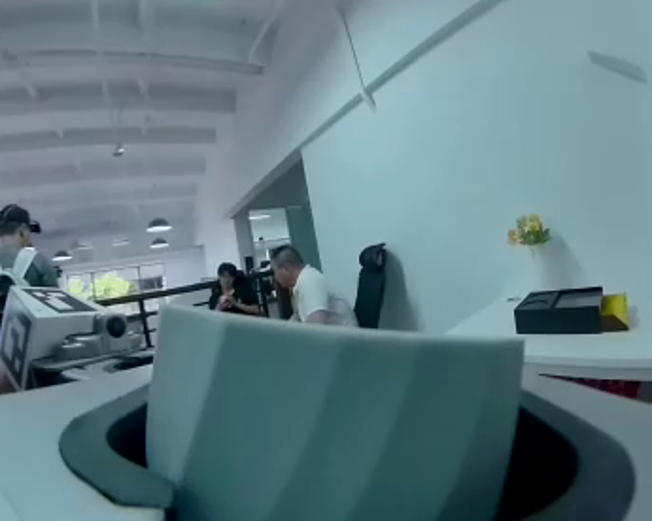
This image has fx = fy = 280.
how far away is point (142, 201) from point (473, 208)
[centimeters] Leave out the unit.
524
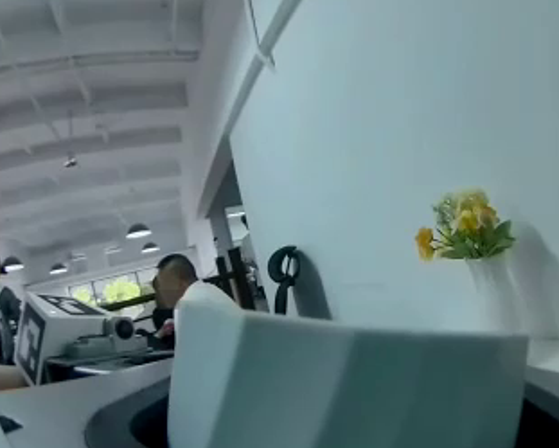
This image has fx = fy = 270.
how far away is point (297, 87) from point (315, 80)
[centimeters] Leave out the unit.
15
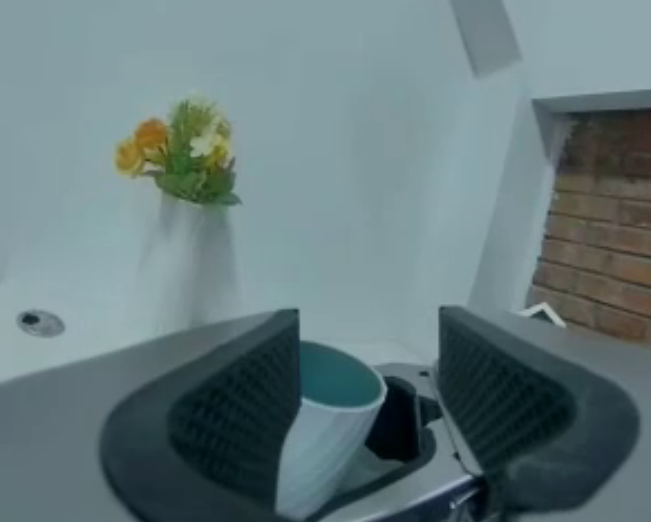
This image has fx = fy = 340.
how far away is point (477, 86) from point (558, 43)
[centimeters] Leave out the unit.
22
